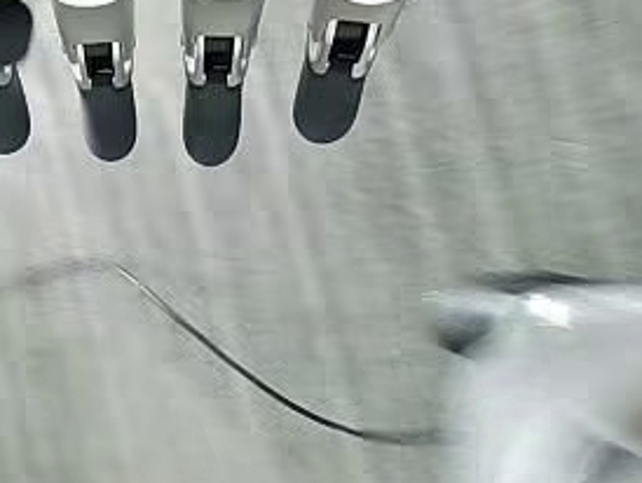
Input: Is the point at (160, 177) less than 50 cm out from the lens? Return JSON.
Output: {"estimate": false}
Input: how far is the point at (1, 334) from the point at (397, 399) in real life
Give it in cm. Return JSON.
Output: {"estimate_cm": 46}
Input: Which one's nearer, the point at (458, 80) or the point at (345, 59)? Return JSON.
Output: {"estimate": "point at (345, 59)"}
Input: Does the point at (1, 334) lie farther from the camera than the point at (495, 8)? Return JSON.
Output: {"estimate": true}
